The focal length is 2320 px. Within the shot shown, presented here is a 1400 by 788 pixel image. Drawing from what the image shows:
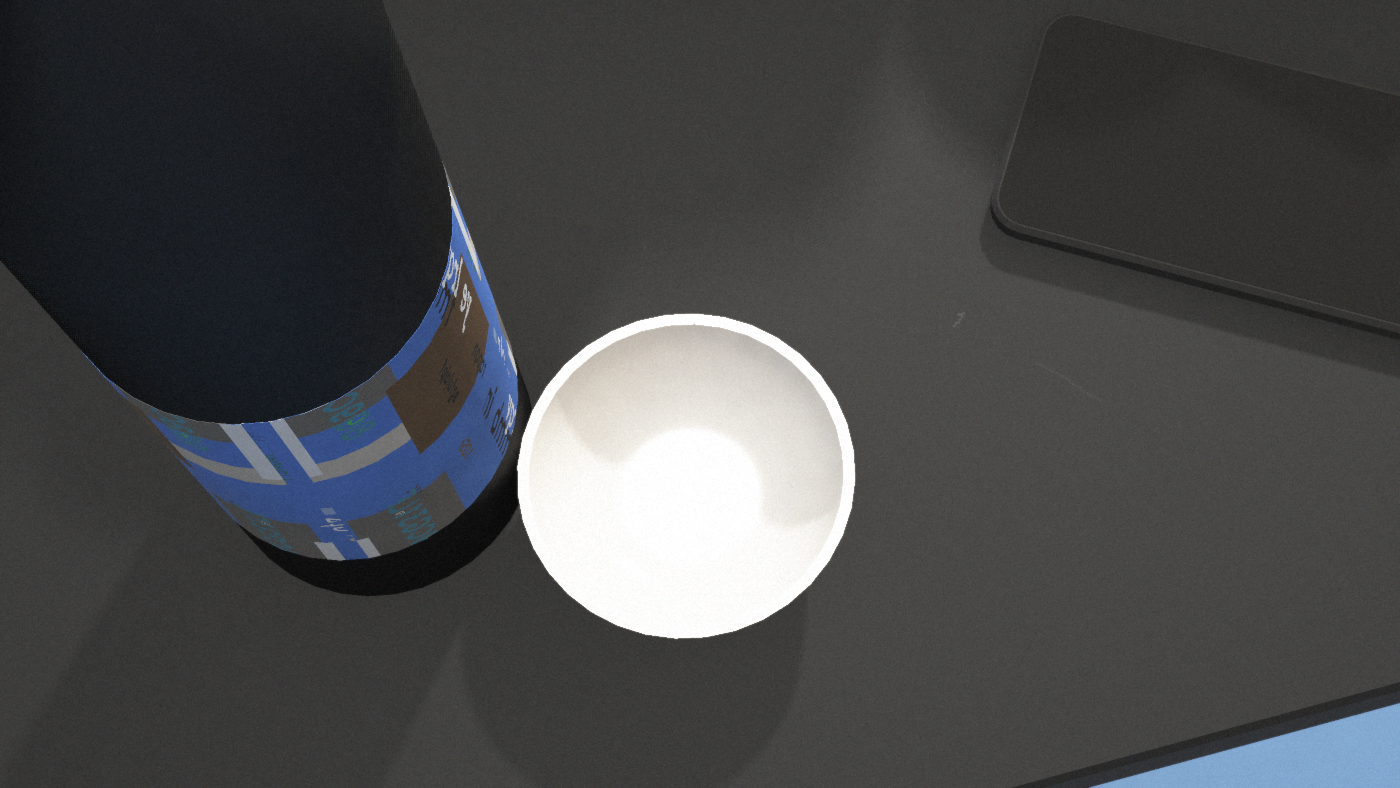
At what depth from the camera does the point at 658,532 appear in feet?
2.077

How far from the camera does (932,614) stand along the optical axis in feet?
2.055

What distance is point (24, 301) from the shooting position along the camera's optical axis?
66.8cm

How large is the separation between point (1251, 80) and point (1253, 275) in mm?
60

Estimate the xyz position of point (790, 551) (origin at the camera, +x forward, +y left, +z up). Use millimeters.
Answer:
(623, -24, -42)

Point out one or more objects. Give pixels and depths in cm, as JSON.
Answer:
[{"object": "bowl", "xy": [686, 476], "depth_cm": 63.8}]

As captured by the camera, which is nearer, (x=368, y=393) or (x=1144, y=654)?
(x=368, y=393)

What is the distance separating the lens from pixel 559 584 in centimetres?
60.7

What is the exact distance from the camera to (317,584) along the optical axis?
0.633 m

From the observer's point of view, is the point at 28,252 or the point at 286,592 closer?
the point at 28,252

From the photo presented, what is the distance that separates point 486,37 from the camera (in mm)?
688

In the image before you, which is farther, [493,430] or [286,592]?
[286,592]

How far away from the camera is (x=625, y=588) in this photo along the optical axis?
0.622 metres

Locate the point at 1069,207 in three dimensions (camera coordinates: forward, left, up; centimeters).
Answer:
(65.3, -10.4, 5.2)

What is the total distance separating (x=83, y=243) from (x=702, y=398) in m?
0.260

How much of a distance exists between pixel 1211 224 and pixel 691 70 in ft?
0.513

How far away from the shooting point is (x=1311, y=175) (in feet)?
2.141

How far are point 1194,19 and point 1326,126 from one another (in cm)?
5.2
